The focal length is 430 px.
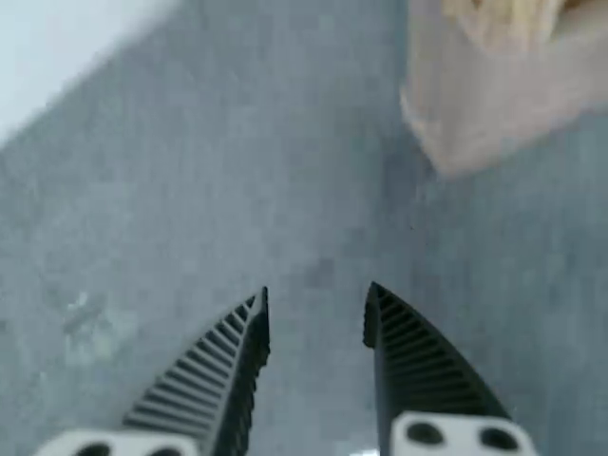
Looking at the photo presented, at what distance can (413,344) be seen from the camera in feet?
0.336

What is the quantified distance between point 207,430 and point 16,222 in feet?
1.223

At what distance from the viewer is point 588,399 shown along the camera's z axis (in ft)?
0.848

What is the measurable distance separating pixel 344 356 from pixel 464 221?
0.122 meters

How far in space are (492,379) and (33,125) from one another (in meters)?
0.418

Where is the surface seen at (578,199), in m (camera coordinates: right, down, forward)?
(0.176, -0.019, 0.275)

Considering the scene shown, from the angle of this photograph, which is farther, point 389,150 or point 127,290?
point 127,290

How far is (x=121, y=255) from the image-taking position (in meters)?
0.342

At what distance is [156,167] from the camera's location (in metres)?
0.347

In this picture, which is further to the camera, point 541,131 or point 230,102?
point 230,102

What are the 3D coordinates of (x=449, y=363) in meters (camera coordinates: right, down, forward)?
(0.032, 0.030, 0.095)

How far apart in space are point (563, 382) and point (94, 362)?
33.0cm

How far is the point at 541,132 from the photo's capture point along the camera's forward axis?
27.1 cm

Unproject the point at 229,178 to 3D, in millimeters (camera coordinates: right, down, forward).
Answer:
(-57, -39, 331)

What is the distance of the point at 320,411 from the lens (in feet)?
0.961

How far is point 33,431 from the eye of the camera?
34.2 cm

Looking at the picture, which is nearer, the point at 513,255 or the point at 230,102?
the point at 513,255

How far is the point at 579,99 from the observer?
0.739 feet

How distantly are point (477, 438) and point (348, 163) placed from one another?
25.4 cm

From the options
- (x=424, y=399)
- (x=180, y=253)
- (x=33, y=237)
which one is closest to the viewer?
(x=424, y=399)

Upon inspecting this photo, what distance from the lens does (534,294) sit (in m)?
0.273

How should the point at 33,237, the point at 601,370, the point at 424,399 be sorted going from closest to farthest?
1. the point at 424,399
2. the point at 601,370
3. the point at 33,237

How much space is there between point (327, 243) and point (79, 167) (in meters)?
0.222
